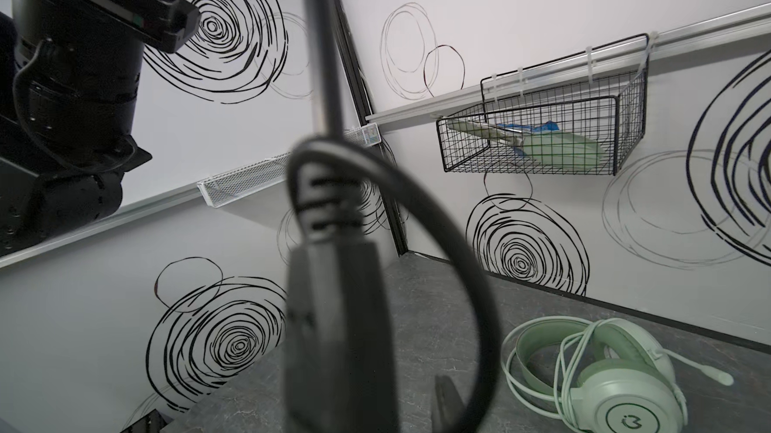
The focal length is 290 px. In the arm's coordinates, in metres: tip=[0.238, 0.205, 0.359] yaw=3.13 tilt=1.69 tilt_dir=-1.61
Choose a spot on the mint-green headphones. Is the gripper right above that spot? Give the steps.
Mint-green headphones: at (623, 404)
Going straight down, the gripper lands at: (406, 391)
Offset right in the picture ≈ 0.187 m
Offset up in the picture ≈ 0.174 m (measured in the arm's xy plane; from this camera angle, the point appears below the landing spot)
Picture right, in the arm's axes = (cos(yaw), sin(yaw)) = (cos(3.13), sin(3.13)) = (-1.000, 0.012)
Picture up, in the arm's axes = (-sin(yaw), cos(yaw)) = (-0.012, -1.000)
Move = offset right · picture right + offset up · picture up = 0.187 · (-1.000, 0.012) + 0.174 · (-0.012, -1.000) = (-0.189, -0.172) m
Target = tip + move = (0.238, 0.205) + (-0.189, -0.172) = (0.049, 0.033) m
Distance to move = √((-0.189)² + (-0.172)²) = 0.256 m
Lined up (within 0.02 m)? 0.256 ≥ 0.02, so no
